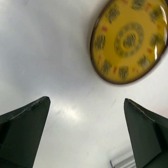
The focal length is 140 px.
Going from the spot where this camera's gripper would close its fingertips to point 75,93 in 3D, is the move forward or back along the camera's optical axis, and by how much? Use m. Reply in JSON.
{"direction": "forward", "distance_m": 0.079}

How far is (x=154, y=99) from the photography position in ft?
1.040

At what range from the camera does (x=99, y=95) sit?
9.83 inches

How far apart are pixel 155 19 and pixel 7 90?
239mm

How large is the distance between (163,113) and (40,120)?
0.356 meters

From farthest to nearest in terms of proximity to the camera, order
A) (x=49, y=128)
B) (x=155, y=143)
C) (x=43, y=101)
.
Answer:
(x=49, y=128), (x=43, y=101), (x=155, y=143)

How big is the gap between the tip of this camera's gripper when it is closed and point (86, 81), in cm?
7.8

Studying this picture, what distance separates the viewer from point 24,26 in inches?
6.24

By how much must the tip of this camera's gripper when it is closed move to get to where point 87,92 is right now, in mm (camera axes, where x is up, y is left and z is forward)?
(4, -5, 87)

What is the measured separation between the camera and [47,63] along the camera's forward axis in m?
0.188

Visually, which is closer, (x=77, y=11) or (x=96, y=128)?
(x=77, y=11)

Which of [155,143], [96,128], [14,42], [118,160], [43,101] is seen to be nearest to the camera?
[155,143]

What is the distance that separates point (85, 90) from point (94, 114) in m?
0.065

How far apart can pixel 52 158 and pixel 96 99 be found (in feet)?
0.536

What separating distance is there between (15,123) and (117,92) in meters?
0.206

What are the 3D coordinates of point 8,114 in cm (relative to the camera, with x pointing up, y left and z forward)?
(-2.1, 5.3, 9.7)

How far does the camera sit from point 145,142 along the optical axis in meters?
0.086

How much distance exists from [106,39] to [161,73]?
0.163 m

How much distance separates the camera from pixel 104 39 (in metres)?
0.193

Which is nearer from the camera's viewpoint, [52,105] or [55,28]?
[55,28]

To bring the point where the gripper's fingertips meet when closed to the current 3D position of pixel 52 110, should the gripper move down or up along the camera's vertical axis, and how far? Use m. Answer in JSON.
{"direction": "down", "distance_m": 0.026}

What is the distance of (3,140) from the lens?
0.247 ft

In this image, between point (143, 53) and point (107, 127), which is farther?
point (107, 127)

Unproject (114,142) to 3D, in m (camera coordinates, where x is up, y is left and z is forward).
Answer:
(-0.150, -0.077, 0.343)

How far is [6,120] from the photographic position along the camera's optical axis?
84mm

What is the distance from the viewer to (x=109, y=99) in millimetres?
263

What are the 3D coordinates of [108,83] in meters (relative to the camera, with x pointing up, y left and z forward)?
(0.000, -0.043, 0.243)
